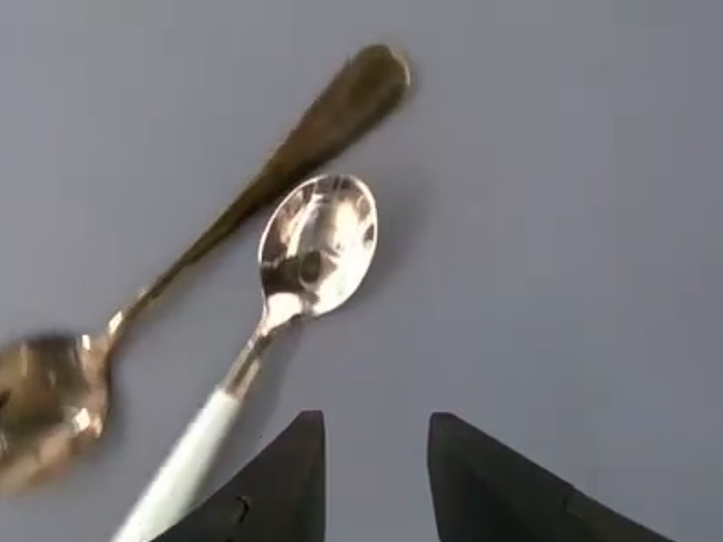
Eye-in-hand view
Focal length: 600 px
If the light-blue-handled spoon at (266, 337) were knocked directly away from the all-metal spoon at (130, 319), would it slide toward the right or left edge of the picture?
=> Right.
For someone standing across from the camera and looking straight back at it, is the all-metal spoon at (130, 319) to the right or left of the light-blue-handled spoon at (266, 337)?
=> Right.
